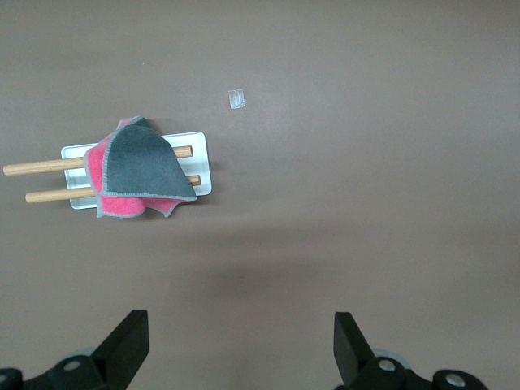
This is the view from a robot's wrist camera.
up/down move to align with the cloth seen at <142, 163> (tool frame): up: 9 centimetres
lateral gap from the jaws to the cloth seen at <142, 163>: left: 14 centimetres
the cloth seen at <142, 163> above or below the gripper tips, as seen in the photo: above
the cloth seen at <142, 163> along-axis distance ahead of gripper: 23 centimetres
